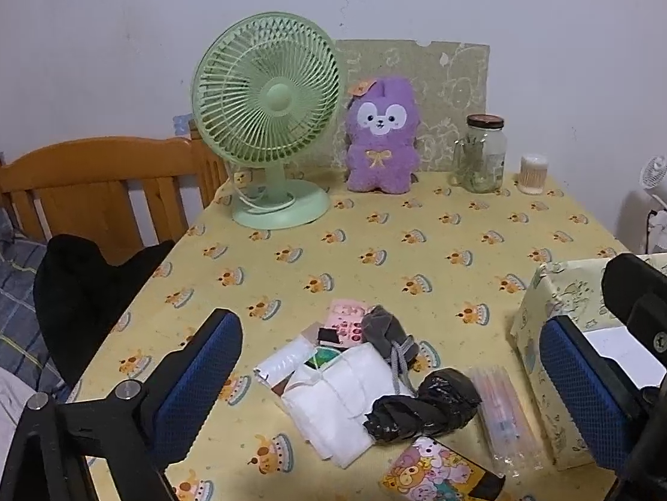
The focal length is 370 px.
Q: How wide does the purple plush at (382, 123) measure? Tell me briefly.
A: Just about 123 mm.
Q: In this picture, how far from the camera is the purple plush at (382, 123)? Answer in a sentence.
A: I'd estimate 667 mm.
Q: what is distance of the white cloth at (329, 401) to the camera
Tell me briefly.
A: Approximately 239 mm.
